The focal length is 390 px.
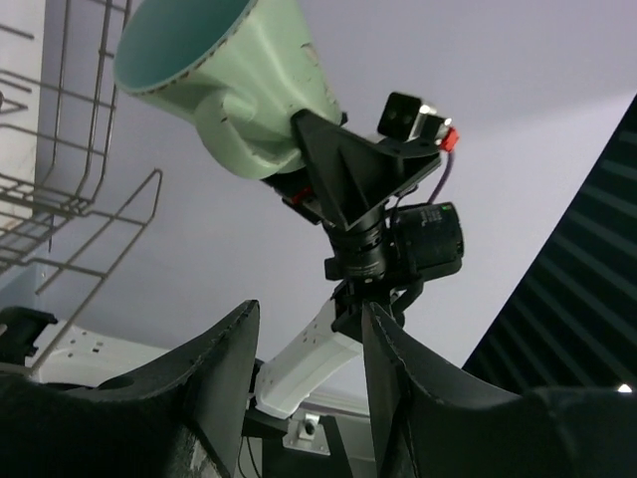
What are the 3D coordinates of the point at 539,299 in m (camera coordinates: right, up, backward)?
(1.574, -0.417, -2.815)

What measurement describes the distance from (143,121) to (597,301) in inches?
109.96

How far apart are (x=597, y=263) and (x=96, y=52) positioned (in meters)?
2.875

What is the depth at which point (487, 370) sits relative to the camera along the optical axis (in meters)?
3.221

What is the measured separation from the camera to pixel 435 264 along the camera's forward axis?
0.374m

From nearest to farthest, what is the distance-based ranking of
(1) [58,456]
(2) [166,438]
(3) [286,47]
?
(1) [58,456] → (2) [166,438] → (3) [286,47]

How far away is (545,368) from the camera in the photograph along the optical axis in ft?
8.891

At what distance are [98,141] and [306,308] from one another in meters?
0.508

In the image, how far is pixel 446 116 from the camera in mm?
690

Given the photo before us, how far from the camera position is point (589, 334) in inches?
97.17

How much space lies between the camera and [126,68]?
209 mm

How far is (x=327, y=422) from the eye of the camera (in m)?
1.038

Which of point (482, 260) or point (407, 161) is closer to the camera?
point (407, 161)

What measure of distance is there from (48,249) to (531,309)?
9.876 ft

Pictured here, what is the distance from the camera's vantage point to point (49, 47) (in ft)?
1.876

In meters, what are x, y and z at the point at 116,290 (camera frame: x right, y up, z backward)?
(-0.424, -0.098, -0.786)

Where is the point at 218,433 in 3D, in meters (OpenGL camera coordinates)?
(-0.026, -0.046, -0.093)

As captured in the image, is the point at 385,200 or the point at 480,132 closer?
the point at 385,200

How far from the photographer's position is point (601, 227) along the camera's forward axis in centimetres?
249.4

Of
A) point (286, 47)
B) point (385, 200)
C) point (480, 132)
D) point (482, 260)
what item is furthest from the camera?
point (482, 260)

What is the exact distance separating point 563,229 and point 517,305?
0.665 meters

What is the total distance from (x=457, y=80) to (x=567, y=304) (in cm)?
252.7

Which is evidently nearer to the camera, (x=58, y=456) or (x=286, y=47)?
(x=58, y=456)
